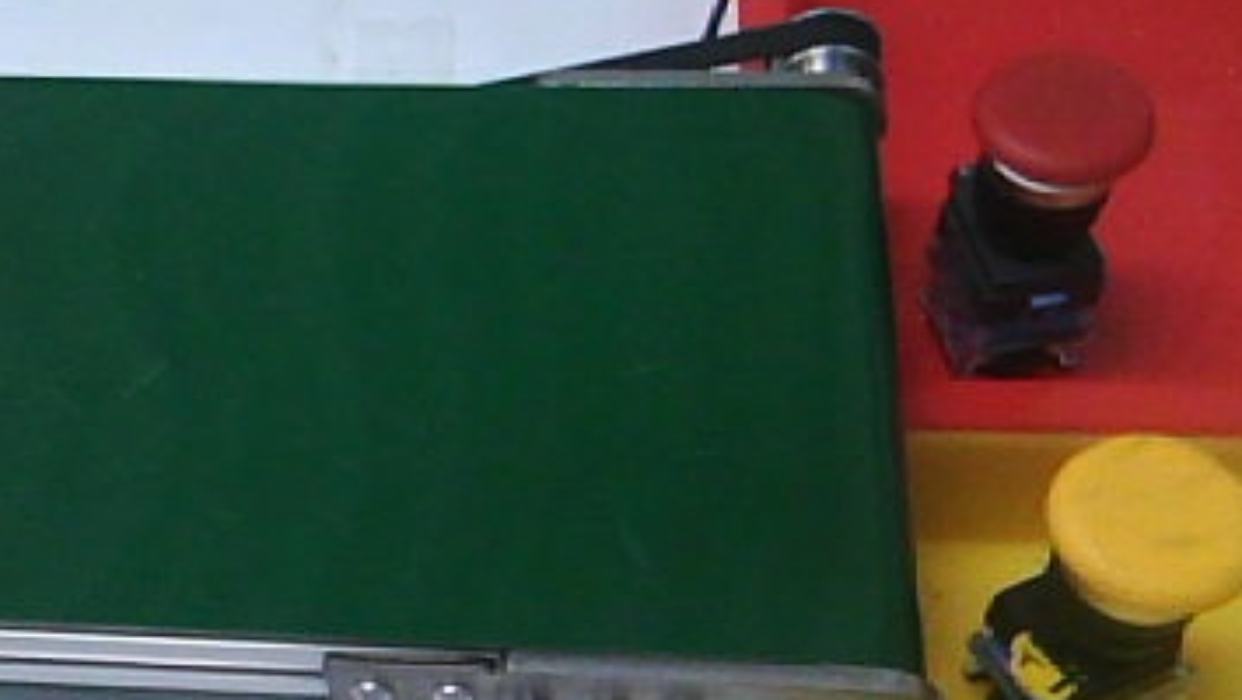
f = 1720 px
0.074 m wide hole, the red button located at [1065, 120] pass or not yes
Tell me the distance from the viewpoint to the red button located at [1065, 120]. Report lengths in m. 0.374
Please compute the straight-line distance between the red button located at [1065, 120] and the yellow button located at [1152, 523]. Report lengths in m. 0.103
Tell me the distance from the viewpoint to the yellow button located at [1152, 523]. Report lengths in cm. 31.7
